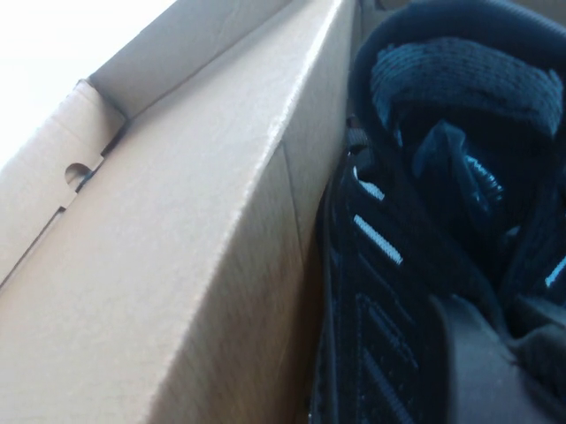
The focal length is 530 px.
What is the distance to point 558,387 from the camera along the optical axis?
0.280 ft

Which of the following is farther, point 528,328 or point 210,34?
point 210,34

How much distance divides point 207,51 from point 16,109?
0.119 metres

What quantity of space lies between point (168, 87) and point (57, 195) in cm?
9.5

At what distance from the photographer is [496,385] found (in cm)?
7.7

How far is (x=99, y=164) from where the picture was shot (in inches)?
13.51

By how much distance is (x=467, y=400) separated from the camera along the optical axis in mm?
73

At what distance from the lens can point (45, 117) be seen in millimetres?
329

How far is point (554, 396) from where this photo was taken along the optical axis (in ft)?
0.284

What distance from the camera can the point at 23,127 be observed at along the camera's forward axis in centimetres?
32.2

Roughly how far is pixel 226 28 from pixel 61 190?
136 mm

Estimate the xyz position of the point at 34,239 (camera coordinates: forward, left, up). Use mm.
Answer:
(302, 137, -9)

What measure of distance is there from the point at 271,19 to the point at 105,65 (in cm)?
12.7

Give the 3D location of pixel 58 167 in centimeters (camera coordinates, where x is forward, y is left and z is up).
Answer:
(32.3, 13.2, 3.4)

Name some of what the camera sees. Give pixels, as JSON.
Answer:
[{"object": "shoe", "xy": [416, 248]}]

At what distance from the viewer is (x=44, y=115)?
332mm

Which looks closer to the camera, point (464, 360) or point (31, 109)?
point (464, 360)

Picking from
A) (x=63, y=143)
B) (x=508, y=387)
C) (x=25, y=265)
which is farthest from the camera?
(x=63, y=143)
